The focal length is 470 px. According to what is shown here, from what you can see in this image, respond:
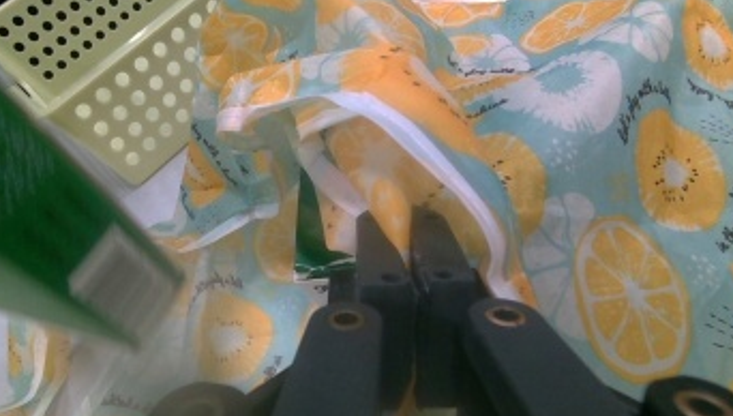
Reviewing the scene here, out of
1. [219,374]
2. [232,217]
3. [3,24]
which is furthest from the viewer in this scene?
[3,24]

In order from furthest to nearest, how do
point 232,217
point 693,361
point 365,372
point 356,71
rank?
point 232,217
point 693,361
point 356,71
point 365,372

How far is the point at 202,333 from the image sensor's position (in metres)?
0.228

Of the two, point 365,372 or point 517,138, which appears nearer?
point 365,372

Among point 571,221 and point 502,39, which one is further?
point 502,39

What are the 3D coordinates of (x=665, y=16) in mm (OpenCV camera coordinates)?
(125, -80, 197)

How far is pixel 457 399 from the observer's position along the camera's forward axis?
77 millimetres

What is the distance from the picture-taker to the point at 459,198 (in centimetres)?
10.1

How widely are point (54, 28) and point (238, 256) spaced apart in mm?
320

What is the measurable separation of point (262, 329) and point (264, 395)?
0.554 feet

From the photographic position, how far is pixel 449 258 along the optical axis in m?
0.086

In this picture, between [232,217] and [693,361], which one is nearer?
[693,361]

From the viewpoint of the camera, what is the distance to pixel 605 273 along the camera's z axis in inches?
6.92

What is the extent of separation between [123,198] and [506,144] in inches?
10.68

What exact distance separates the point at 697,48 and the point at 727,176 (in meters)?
0.059

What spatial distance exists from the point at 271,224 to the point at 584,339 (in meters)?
0.151

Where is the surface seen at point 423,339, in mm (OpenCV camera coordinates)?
(10, 23, 81)

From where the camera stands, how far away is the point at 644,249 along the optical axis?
0.594 ft

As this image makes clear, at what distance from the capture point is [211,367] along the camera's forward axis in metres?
0.218

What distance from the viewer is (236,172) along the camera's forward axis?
230mm

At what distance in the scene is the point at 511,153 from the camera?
6.92 inches

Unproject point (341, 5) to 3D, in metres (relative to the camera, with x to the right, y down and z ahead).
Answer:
(-0.009, -0.072, 0.165)
